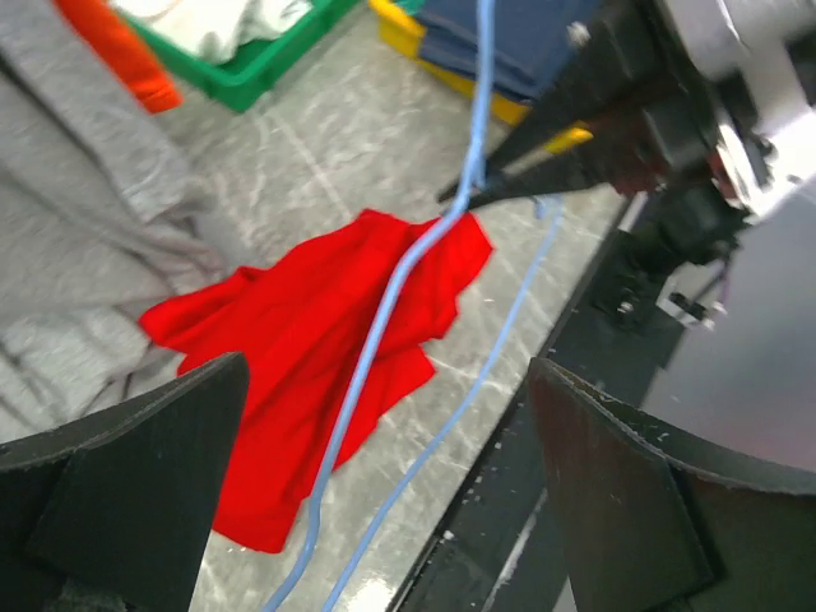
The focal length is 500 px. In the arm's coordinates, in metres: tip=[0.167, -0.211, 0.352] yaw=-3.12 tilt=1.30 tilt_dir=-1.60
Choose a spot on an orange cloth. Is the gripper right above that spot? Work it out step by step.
Orange cloth: pixel (117, 45)
Going straight down, the gripper lands at: (333, 473)
Offset right in the image ≈ -0.186 m
Offset up in the image ≈ 0.275 m
Image right, in the arm's axes = (cos(yaw), sin(yaw)) = (cos(-3.12), sin(-3.12)) = (-1.000, -0.022)
Image up, in the arm's axes = (-sin(yaw), cos(yaw)) = (0.022, -1.000)
Move = offset right · image right + offset up · image up = -0.186 · (-1.000, -0.022) + 0.275 · (0.022, -1.000) = (0.192, -0.271) m
New position = tip + move = (0.167, -0.211) + (0.192, -0.271) = (0.359, -0.482) m
Length of the move = √(0.192² + (-0.271)²) = 0.332 m
Lined up (within 0.02 m)? 0.332 ≥ 0.02, so no
